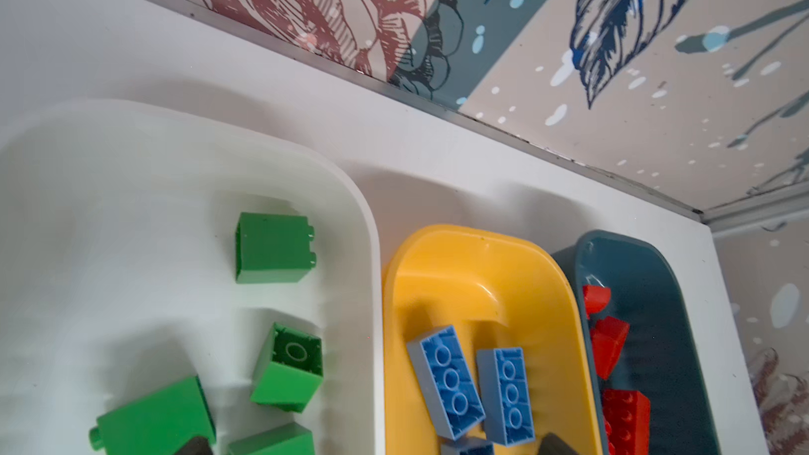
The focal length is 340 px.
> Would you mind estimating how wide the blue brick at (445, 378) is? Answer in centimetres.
roughly 3.8 centimetres
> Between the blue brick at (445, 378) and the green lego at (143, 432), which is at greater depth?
the blue brick
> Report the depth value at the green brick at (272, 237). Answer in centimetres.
roughly 19.1 centimetres
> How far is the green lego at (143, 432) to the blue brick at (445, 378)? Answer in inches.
roughly 7.1 inches
